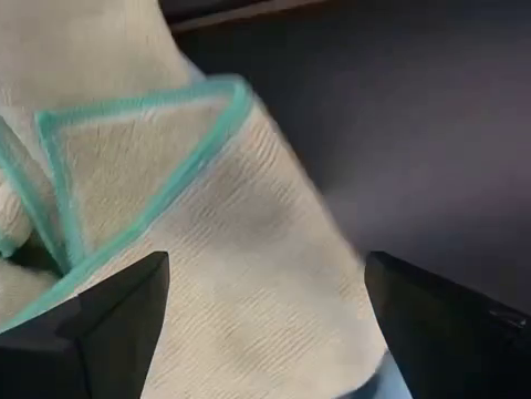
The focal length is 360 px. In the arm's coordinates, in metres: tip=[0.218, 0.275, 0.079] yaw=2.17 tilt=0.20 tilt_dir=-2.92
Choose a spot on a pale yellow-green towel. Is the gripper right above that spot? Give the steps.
Pale yellow-green towel: at (134, 166)
Going straight down, the gripper lands at: (258, 242)
Gap right in the image ~ -0.046 m
Gap up in the image ~ 0.029 m
Image right, in the arm's axes = (cos(yaw), sin(yaw)) = (cos(2.17), sin(2.17)) = (-0.564, 0.826)
Image up, in the arm's axes = (-sin(yaw), cos(yaw)) = (-0.826, -0.564)
Move = gap right * image right + gap up * image up = -0.046 * (-0.564, 0.826) + 0.029 * (-0.826, -0.564) = (0.002, -0.054) m
Goal = tip + move = (0.218, 0.275) + (0.002, -0.054) = (0.220, 0.221) m
Length of the move = sqrt(0.002**2 + (-0.054)**2) = 0.054 m
Lined up (within 0.02 m)? 0.054 >= 0.02, so no
